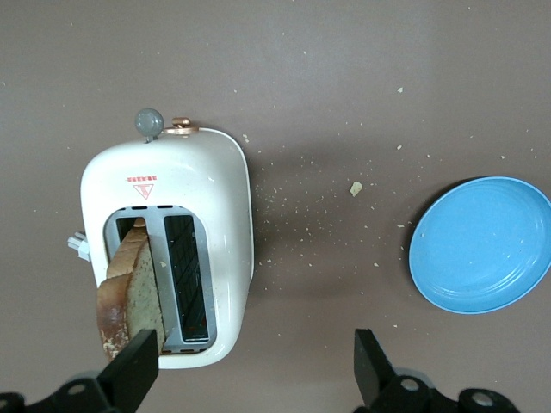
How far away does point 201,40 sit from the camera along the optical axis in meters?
0.387

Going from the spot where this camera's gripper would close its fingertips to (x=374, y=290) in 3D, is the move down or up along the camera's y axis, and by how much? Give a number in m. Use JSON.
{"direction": "down", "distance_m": 0.054}

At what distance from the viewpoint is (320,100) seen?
40.6 cm

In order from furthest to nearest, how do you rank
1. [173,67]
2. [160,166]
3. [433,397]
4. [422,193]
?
[422,193], [173,67], [160,166], [433,397]

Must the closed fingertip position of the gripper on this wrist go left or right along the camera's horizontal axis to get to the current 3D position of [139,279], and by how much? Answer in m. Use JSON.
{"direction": "left", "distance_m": 0.099}

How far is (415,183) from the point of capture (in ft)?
1.433

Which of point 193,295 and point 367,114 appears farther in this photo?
point 367,114

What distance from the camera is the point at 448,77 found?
39.8 cm

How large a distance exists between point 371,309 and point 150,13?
48.2 cm

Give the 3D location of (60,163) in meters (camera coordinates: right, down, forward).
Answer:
(-0.281, -0.061, 0.428)

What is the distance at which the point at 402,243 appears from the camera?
18.17 inches

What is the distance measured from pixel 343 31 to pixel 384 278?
0.328 meters

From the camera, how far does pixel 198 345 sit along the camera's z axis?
32.1 centimetres

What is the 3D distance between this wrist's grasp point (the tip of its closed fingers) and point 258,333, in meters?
0.364

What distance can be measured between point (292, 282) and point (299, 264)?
30 millimetres

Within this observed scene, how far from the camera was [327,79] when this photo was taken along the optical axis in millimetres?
399

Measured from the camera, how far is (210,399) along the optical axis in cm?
54.4

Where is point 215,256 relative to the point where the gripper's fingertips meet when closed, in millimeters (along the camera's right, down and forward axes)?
(-44, -22, 125)

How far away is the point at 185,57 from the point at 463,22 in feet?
1.067

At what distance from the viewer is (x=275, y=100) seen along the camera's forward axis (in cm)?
40.6

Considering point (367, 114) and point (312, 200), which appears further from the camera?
point (312, 200)

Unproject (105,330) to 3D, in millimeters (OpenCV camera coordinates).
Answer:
(-118, 83, 227)

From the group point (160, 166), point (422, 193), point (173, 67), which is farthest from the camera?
point (422, 193)

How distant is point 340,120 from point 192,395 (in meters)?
0.485

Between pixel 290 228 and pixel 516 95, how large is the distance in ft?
1.065

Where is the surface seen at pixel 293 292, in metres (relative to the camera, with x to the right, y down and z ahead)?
(0.021, 0.119, 0.484)

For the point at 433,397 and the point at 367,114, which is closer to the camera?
the point at 433,397
